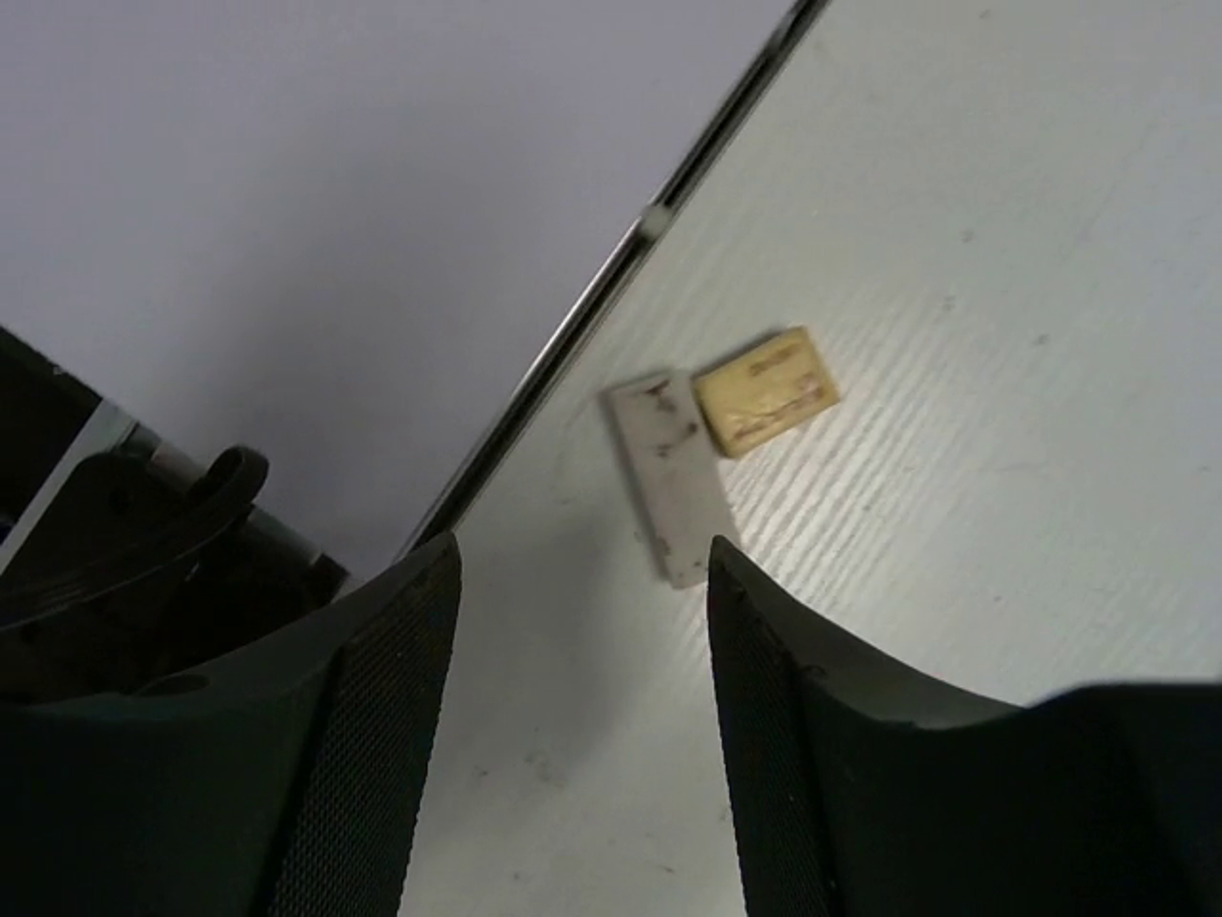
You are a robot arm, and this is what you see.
### i need the depth for the tan eraser located at [774, 386]
Tell me briefly.
It's roughly 0.189 meters from the lens.

### How long is the tan eraser located at [774, 386] in actual size? Tell me briefly.
I make the tan eraser located at [774, 386] about 0.033 meters.

### how wide the tan eraser located at [774, 386] is? Tell me briefly.
It measures about 0.022 meters.

